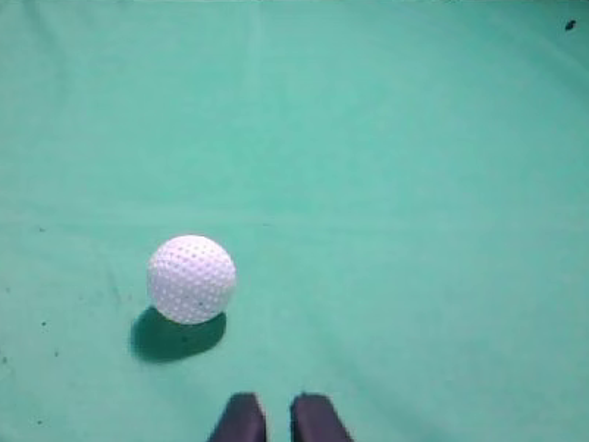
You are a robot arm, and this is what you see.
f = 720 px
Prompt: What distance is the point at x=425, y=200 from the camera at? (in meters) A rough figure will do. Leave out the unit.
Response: 0.41

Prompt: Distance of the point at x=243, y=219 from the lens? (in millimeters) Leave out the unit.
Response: 397

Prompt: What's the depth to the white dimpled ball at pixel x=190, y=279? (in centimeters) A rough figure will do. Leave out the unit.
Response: 31

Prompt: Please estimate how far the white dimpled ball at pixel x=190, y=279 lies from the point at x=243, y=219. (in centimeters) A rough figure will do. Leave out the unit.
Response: 9

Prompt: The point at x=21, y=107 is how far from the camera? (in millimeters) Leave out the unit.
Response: 505

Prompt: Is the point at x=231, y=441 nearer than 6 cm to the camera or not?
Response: No

